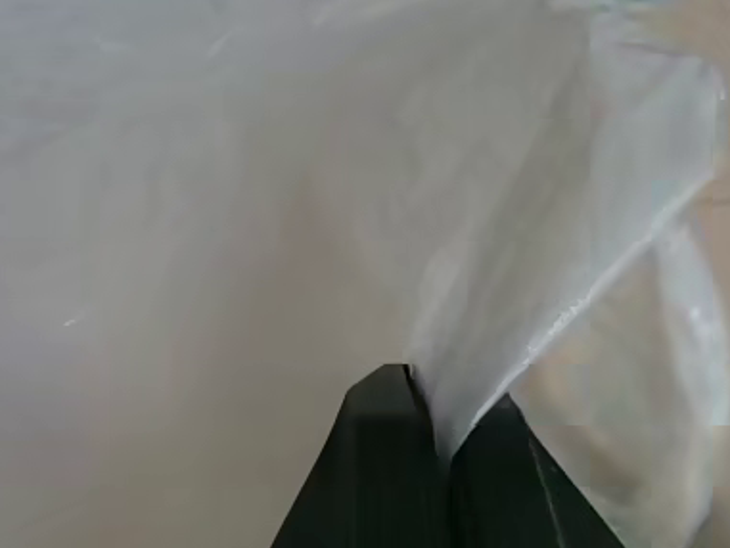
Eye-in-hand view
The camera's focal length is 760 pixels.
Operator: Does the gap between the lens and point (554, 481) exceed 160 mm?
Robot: No.
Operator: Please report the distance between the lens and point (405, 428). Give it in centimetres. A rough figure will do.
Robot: 7 cm.
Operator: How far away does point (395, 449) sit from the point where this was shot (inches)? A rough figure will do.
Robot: 3 in.
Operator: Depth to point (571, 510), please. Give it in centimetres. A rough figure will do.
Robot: 6 cm.
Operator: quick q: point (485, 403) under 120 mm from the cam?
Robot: Yes.
